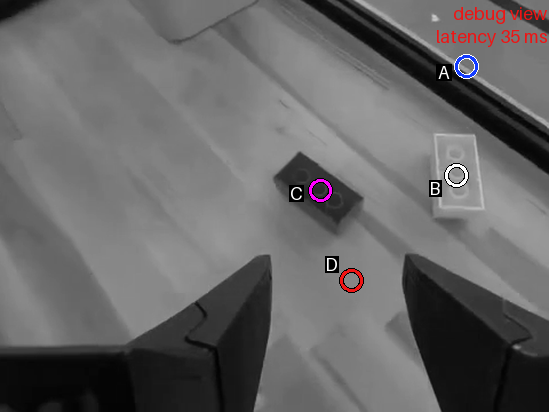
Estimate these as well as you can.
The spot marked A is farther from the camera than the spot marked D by 7.0 centimeters.
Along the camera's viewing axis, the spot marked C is 28.1 centimeters out.
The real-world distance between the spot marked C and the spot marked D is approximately 7.1 centimeters.
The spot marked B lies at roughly 27.1 centimeters from the camera.
